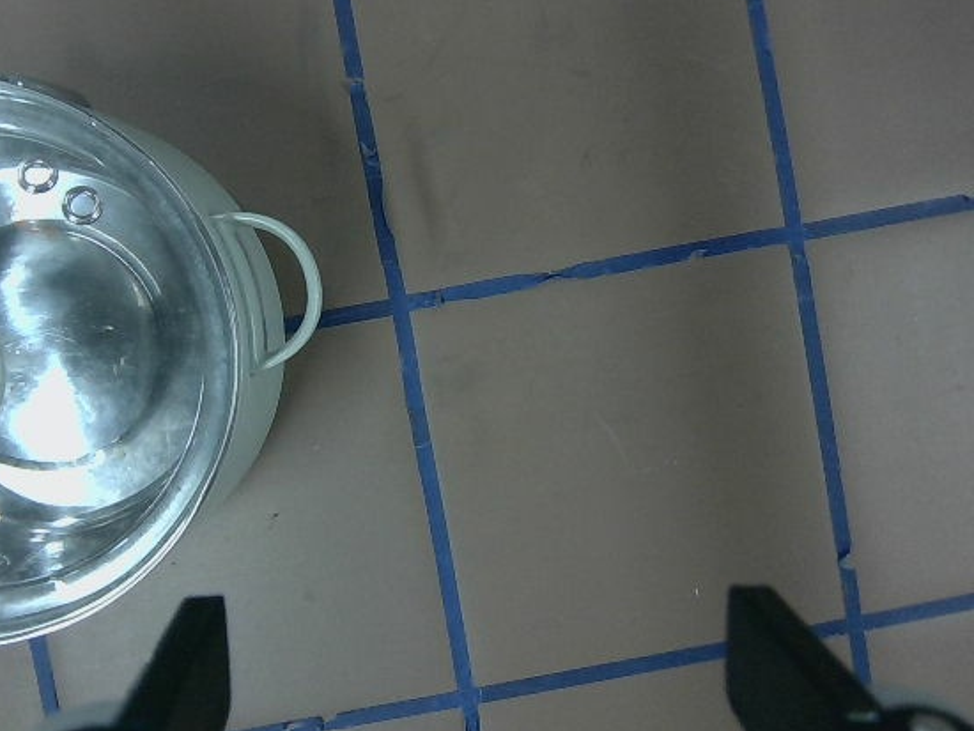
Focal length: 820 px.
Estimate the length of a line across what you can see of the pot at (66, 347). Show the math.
Real span ~ 21.4 cm
Opposite edges: (80, 107), (80, 616)
Span in the image = 616 - 107 = 509 px
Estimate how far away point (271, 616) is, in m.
0.484
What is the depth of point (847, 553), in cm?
48.5
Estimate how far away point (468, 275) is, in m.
0.478
